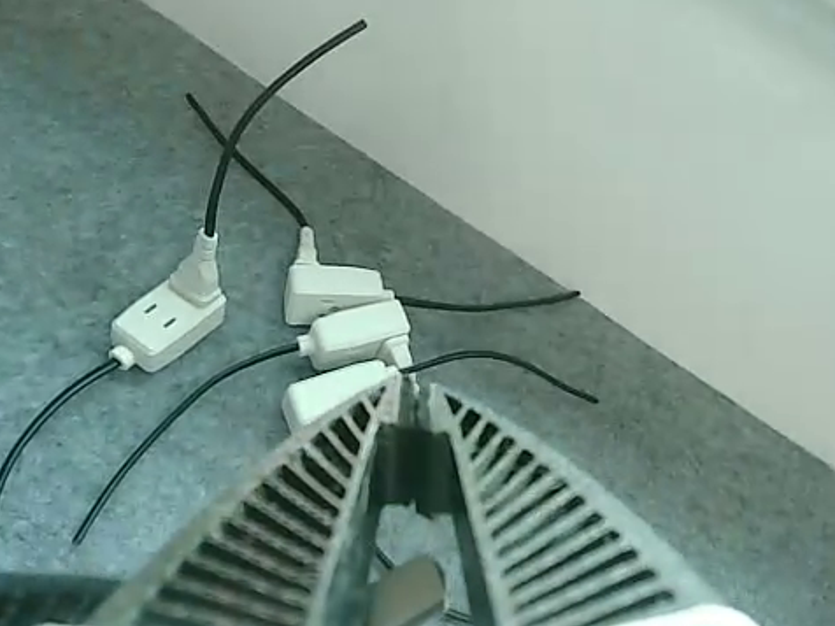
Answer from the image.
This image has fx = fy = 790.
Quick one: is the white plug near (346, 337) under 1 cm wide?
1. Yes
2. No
2. No
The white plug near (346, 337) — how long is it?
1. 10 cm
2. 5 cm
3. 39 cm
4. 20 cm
2. 5 cm
